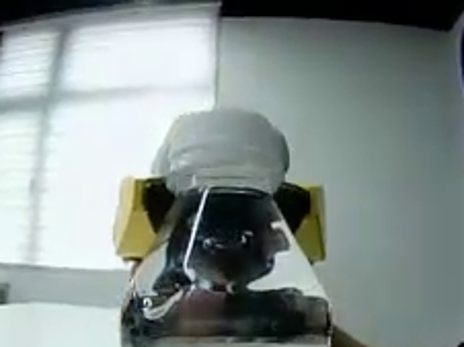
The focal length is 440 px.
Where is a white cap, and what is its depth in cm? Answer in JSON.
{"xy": [224, 144], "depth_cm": 10.4}
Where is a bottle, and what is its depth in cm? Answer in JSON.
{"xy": [224, 313], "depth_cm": 8.6}
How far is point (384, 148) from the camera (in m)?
2.361
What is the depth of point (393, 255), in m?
2.252
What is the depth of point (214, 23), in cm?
258.5
